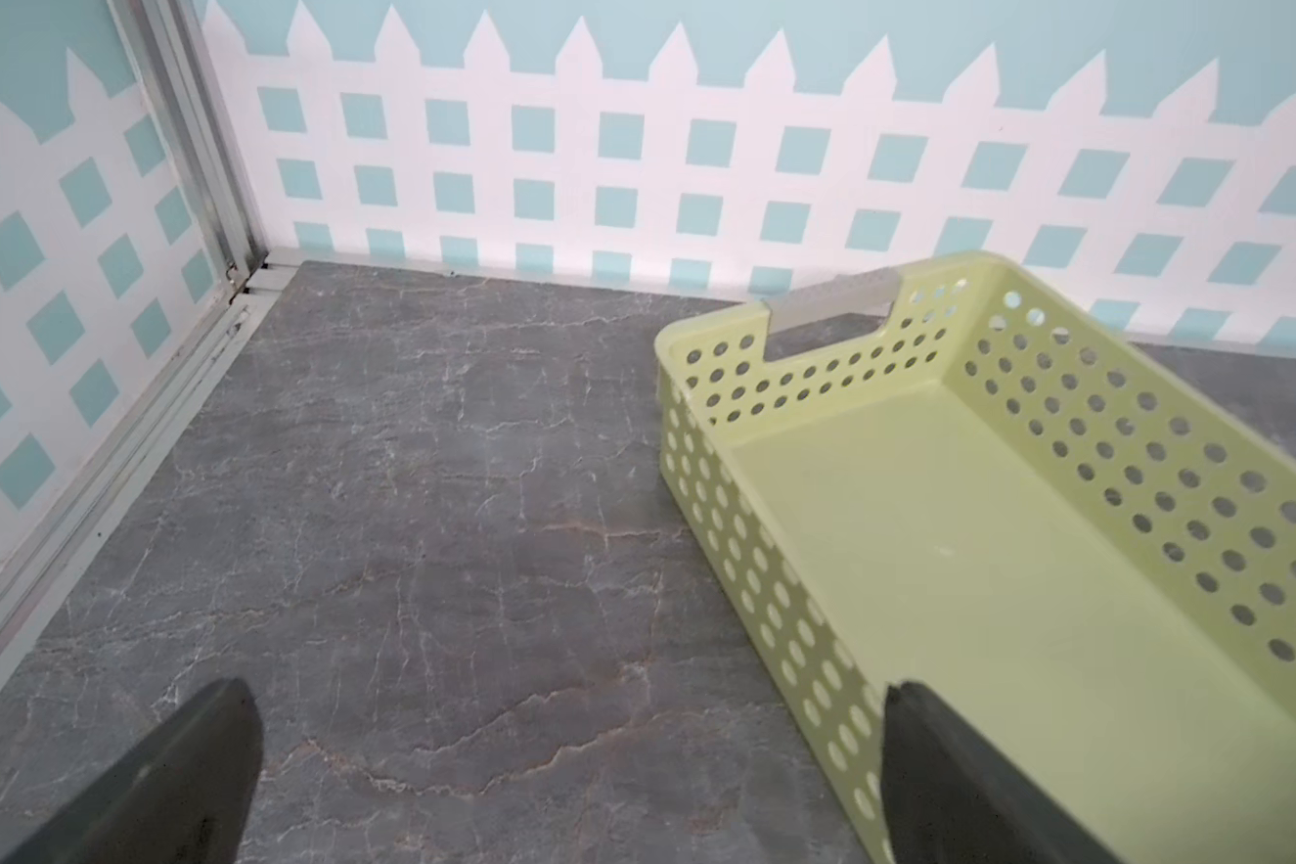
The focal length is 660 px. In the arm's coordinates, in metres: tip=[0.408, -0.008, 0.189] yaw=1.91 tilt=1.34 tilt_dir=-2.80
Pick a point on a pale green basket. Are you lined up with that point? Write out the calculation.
Pale green basket: at (977, 508)
Going straight down, the gripper lands: below the picture
Error right in the picture: about 0.218 m
Error up in the picture: about 0.166 m
Picture right, in the arm's axes = (cos(yaw), sin(yaw)) = (cos(1.91), sin(1.91)) = (-0.333, 0.943)
Picture up, in the arm's axes = (-sin(yaw), cos(yaw)) = (-0.943, -0.333)
Move = error right * picture right + error up * picture up = 0.218 * (-0.333, 0.943) + 0.166 * (-0.943, -0.333) = (-0.229, 0.150) m
New position = tip + move = (0.408, -0.008) + (-0.229, 0.150) = (0.179, 0.142) m
Distance to move = sqrt((-0.229)^2 + 0.150^2) = 0.274 m
Lined up (within 0.02 m)? 0.274 >= 0.02, so no
